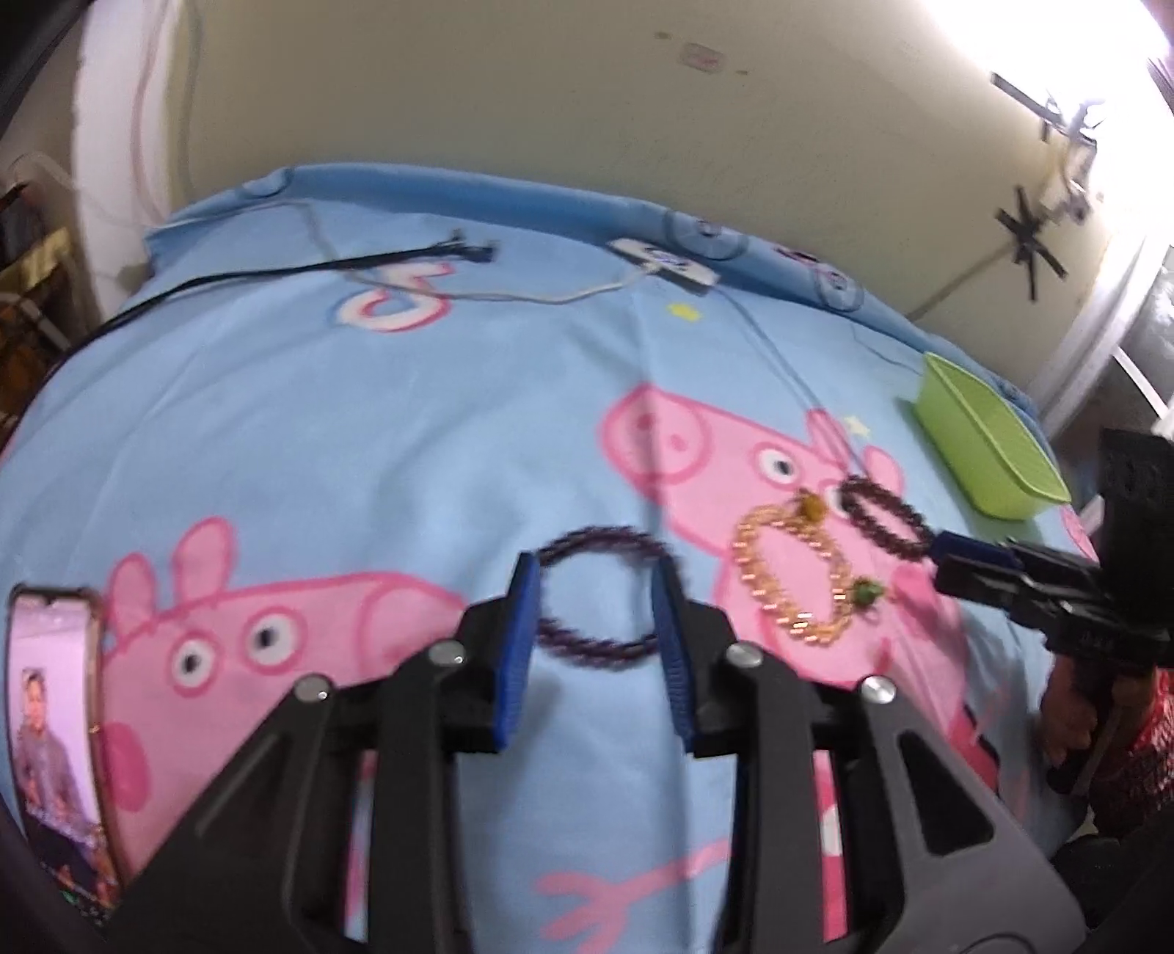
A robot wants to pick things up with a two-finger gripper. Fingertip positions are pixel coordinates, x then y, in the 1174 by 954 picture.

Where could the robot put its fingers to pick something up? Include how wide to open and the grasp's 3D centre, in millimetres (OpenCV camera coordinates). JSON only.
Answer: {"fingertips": [[828, 589], [897, 596]], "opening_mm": 51, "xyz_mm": [133, 62, 185]}

